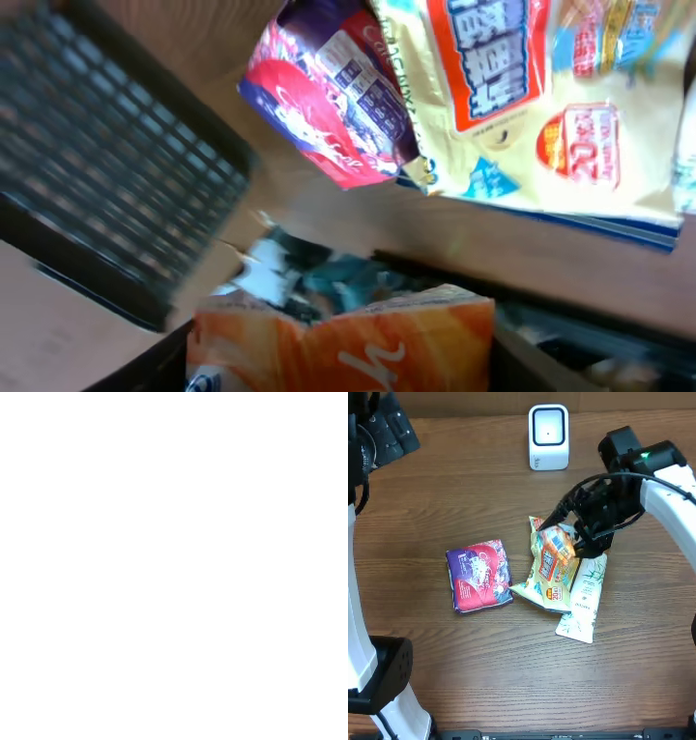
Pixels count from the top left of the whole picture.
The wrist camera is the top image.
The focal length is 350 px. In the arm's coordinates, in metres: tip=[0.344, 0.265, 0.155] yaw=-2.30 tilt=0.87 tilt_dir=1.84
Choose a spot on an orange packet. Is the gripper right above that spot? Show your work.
Orange packet: at (348, 328)
Going straight down, the gripper lands at: (514, 45)
Error right in the image ≈ 0.002 m
Error up in the image ≈ 0.023 m, after correcting for the viewing angle (in raw pixels, the point is below the landing spot)
Image right, in the arm's axes = (cos(yaw), sin(yaw)) = (cos(-2.30), sin(-2.30)) = (-0.666, -0.746)
Image up, in the arm's axes = (-sin(yaw), cos(yaw)) = (0.746, -0.666)
Move = error right × image right + error up × image up = 0.002 × (-0.666, -0.746) + 0.023 × (0.746, -0.666) = (0.016, -0.017) m
New position = tip + move = (0.344, 0.265) + (0.016, -0.017) = (0.360, 0.248) m
Distance to move = √(0.016² + (-0.017)²) = 0.023 m
Lined up (within 0.02 m)? 0.023 ≥ 0.02, so no
